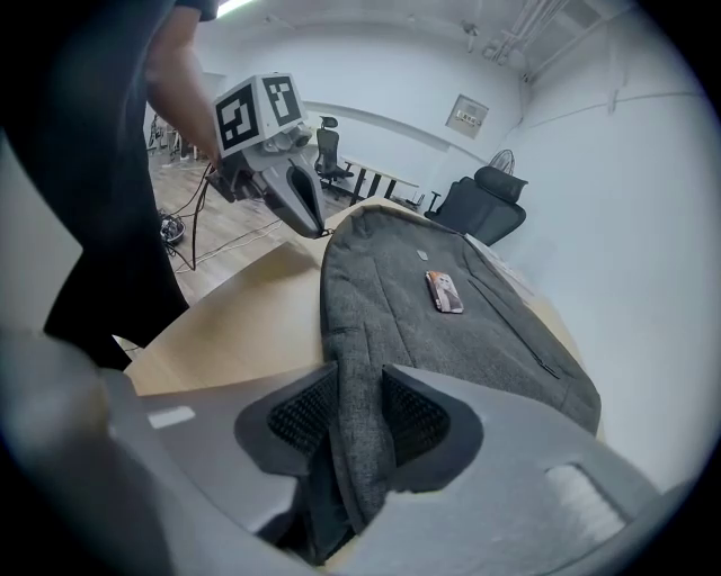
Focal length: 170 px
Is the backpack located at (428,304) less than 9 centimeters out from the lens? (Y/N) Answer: N
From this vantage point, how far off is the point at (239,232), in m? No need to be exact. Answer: 1.35 meters
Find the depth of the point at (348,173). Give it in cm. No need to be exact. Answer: 243 centimeters
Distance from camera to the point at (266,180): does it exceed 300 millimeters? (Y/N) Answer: N
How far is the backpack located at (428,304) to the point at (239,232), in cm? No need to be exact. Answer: 174 centimeters
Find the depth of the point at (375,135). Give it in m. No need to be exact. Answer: 2.15 meters
